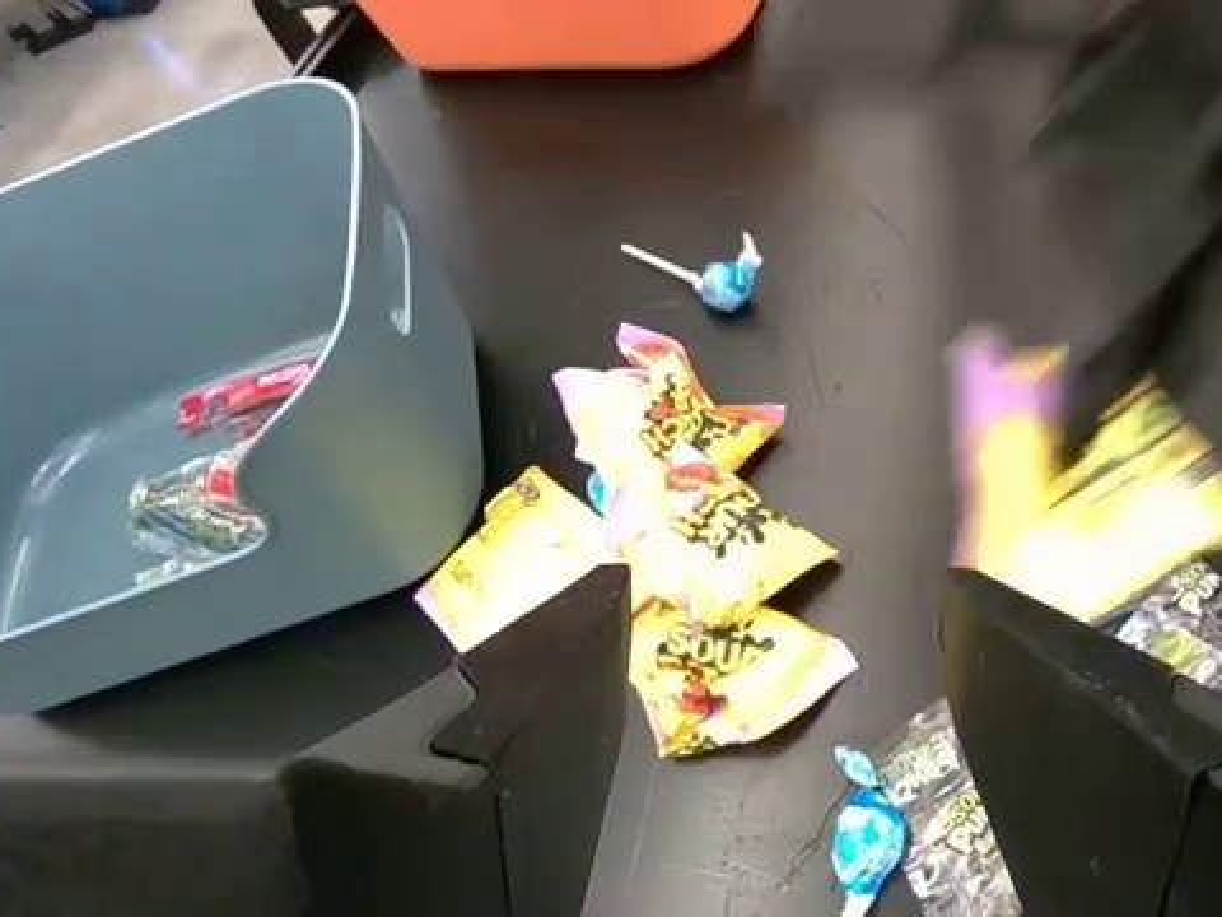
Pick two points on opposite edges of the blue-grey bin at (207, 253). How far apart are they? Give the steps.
Real span ≈ 20.6 cm
Edges: (60, 169), (222, 644)
Span in pixels = √((222 - 60)² + (644 - 169)²) = 502 px
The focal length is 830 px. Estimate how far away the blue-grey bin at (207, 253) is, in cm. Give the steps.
Depth = focal length × real span / span in pixels = 830 × 20.6 / 502 = 34.1 cm
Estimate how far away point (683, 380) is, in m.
0.32
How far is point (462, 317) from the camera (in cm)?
37.7
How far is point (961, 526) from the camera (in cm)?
28.9
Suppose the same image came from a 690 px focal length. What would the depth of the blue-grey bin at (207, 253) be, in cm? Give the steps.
Depth = focal length × real span / span in pixels = 690 × 20.6 / 502 = 28.3 cm
